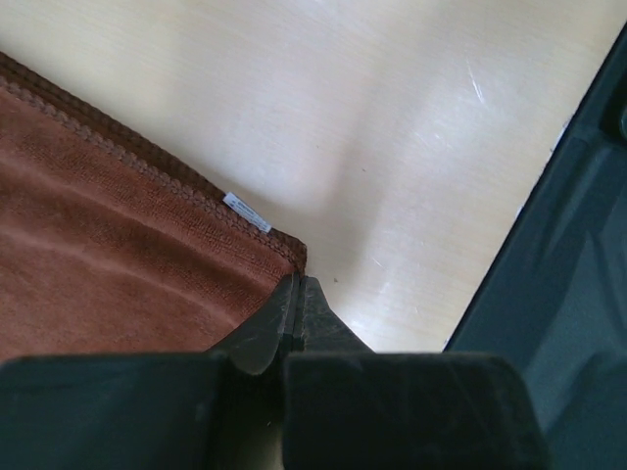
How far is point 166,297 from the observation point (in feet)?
0.574

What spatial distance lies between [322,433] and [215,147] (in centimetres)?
15.2

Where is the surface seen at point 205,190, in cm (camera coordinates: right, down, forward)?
(-4.8, -2.2, 16.6)

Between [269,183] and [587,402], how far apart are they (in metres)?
0.186

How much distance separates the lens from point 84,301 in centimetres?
17.7

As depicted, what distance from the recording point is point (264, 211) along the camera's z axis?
0.560 ft

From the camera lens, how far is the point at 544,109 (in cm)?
15.4

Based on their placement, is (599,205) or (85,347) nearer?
(599,205)

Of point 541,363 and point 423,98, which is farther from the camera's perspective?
point 541,363

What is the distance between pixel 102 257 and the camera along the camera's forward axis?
169 millimetres

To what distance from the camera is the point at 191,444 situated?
32mm

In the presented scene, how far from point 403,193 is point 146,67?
12.0 centimetres

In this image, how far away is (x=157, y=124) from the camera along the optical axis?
6.41 inches

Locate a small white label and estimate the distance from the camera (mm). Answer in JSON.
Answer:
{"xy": [247, 211], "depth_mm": 168}

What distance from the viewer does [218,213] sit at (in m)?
0.164

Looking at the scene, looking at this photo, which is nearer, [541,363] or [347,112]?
[347,112]

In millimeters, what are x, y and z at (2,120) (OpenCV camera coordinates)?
(-127, -48, 153)

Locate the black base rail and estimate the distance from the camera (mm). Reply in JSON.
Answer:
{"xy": [568, 294], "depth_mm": 172}

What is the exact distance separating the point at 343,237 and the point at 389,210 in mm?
24
